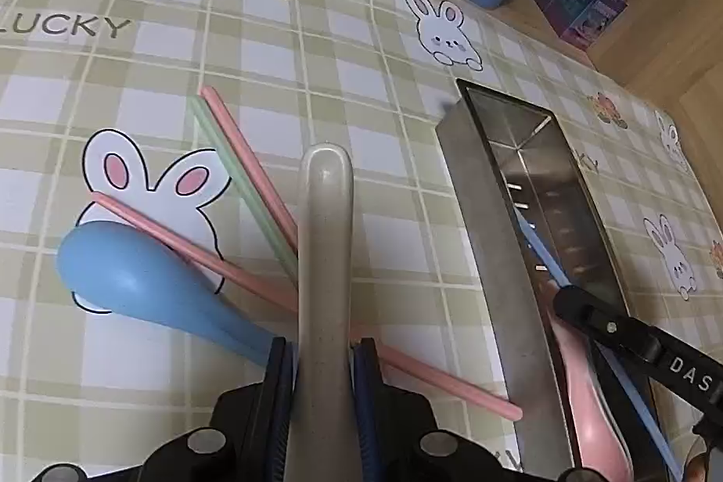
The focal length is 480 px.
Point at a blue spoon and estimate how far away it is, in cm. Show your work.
Location: (121, 269)
Edges: (156, 322), (179, 257)
Apparent size = √((179 - 156)² + (322 - 257)²) = 69 px
True size ≈ 2.7 cm
Distance from the camera = focal length × true size / apparent size = 480 × 2.7 / 69 = 18.8 cm
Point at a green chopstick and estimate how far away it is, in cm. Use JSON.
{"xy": [213, 135], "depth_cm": 24.0}
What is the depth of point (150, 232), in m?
0.201
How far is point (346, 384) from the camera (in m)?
0.125
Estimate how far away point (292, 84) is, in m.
0.284
